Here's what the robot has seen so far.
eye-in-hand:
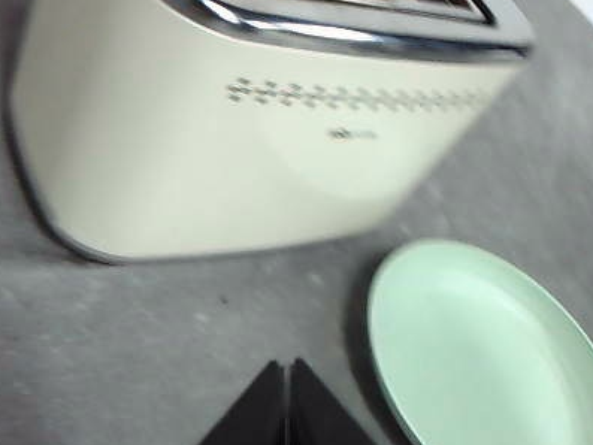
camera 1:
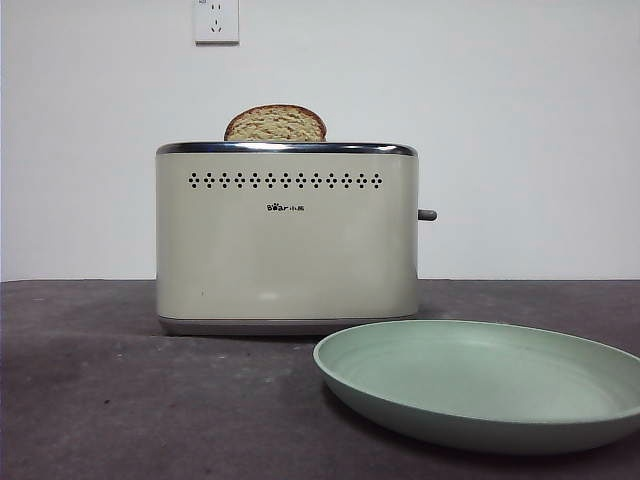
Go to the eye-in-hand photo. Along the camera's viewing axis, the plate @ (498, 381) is 46.9 centimeters out.
